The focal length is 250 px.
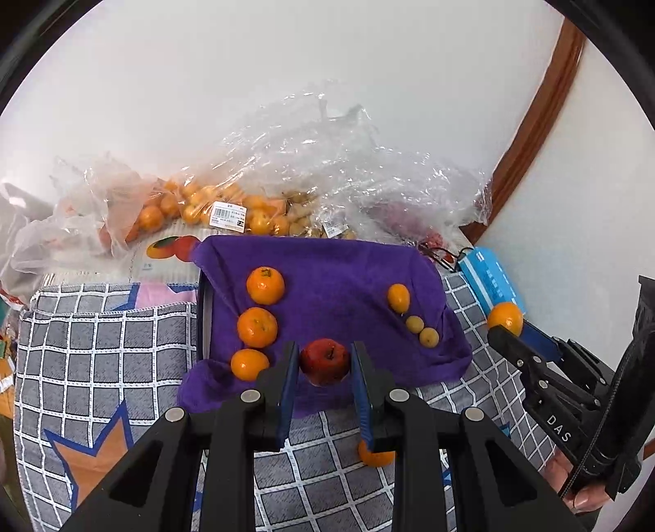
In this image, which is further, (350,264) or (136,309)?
(350,264)

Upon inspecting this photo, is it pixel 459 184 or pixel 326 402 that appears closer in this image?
pixel 326 402

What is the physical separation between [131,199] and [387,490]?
0.447m

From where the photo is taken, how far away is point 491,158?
1.572ft

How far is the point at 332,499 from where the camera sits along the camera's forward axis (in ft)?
0.568

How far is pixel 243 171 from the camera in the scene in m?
0.315

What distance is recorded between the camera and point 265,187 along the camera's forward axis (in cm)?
34.0

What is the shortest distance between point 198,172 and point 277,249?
0.555ft

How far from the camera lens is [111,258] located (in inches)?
9.98

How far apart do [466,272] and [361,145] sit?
0.299m

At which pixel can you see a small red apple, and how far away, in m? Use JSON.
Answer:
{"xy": [326, 361], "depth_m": 0.108}

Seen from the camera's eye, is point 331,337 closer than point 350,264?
Yes

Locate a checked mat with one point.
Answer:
(102,348)

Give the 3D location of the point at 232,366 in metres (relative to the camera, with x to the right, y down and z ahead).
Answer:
(-0.084, 0.076, 0.213)

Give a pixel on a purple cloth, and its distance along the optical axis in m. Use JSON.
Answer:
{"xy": [336, 270], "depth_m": 0.349}

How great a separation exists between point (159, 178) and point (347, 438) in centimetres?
46.4

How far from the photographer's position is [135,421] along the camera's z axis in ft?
0.527

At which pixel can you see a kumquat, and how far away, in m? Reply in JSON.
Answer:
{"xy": [398, 298], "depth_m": 0.326}

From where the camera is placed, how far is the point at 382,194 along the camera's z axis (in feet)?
1.127

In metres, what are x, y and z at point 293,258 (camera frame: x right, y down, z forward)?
(-0.040, -0.034, 0.331)

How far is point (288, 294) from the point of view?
30.7cm
